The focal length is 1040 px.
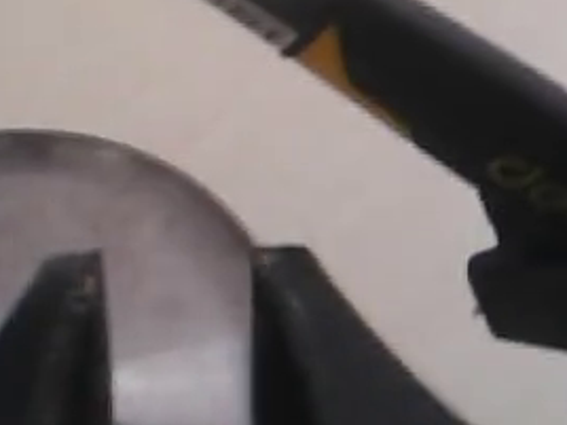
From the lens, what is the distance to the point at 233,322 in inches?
17.45

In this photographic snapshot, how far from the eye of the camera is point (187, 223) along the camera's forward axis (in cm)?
47.4

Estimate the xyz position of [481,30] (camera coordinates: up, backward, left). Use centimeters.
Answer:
(9.8, -56.9, -10.6)

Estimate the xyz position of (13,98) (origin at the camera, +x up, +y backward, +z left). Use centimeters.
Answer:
(5.9, -53.9, 14.2)

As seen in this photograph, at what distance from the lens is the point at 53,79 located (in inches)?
21.57

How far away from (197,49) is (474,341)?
216 millimetres

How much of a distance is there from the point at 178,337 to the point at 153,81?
163mm

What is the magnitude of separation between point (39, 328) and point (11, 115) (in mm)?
454

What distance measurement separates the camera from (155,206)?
0.480m

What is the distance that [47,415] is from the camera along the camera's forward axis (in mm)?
84

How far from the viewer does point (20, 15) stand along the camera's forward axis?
0.581 m

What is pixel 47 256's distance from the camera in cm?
46.5

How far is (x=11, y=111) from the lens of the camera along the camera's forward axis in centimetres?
53.2

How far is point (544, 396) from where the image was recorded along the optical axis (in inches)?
17.15

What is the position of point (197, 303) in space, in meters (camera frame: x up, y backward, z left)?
(-0.038, -0.449, 0.036)
